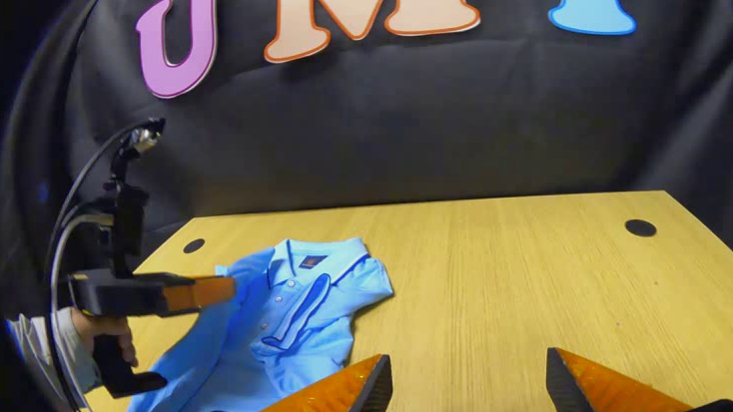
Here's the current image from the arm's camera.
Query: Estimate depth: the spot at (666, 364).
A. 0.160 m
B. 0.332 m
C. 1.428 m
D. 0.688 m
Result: A
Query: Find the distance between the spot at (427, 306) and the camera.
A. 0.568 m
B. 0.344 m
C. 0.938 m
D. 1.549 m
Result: B
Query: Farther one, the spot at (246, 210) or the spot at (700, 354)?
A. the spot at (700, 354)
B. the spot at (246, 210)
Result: B
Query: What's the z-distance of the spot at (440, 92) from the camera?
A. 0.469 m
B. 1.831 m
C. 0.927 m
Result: A
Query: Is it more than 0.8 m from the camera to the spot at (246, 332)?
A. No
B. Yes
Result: A
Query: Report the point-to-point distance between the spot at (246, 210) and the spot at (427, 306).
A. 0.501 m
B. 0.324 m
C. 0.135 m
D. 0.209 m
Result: A
